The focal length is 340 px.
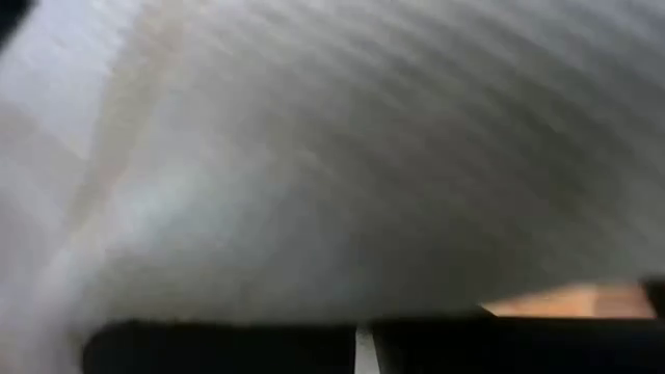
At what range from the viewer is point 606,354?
37mm

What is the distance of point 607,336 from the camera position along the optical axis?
36 mm

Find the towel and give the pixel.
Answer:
(343, 178)

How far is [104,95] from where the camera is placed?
0.063 metres

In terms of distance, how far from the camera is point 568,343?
36mm

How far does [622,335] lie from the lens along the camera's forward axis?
0.036 metres

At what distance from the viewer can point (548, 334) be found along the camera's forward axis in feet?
0.119
